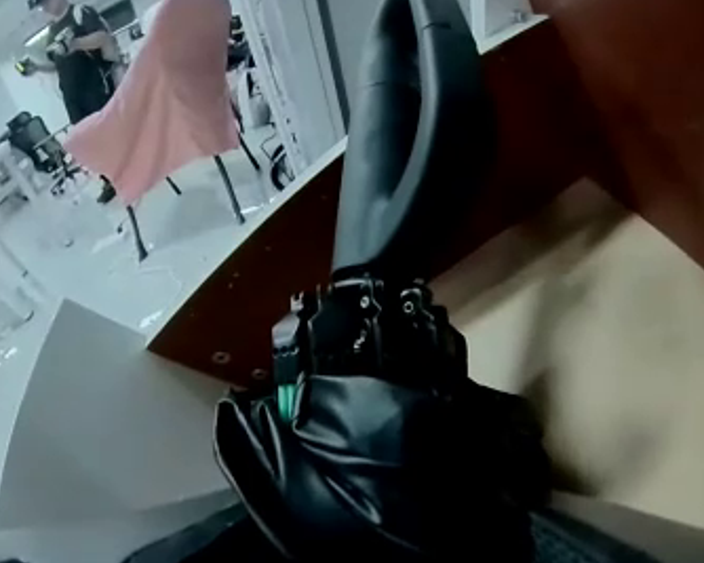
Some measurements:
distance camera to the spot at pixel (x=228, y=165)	71.6in
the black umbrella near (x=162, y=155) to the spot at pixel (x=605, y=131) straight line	no black umbrella visible
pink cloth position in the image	(x=184, y=89)
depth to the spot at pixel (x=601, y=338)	4.7in
